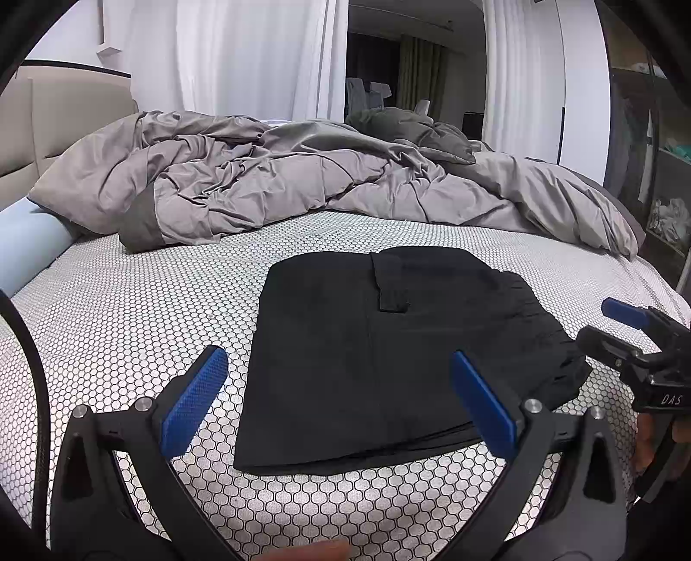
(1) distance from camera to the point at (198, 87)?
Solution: The distance between the camera and the point at (198, 87) comes out to 134.7 cm.
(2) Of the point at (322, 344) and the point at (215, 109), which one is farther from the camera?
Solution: Between the point at (215, 109) and the point at (322, 344), the more distant from the lens is the point at (215, 109).
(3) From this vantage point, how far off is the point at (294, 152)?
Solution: The point at (294, 152) is at a depth of 69.8 cm.
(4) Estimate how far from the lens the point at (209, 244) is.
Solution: In camera coordinates, the point at (209, 244) has a depth of 47.1 cm.
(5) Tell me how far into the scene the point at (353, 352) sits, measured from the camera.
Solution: The distance from the camera to the point at (353, 352) is 23.3 cm.
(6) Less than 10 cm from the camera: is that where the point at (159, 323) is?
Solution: no
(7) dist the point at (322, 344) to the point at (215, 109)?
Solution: The Euclidean distance from the point at (322, 344) to the point at (215, 109) measures 188.4 cm.
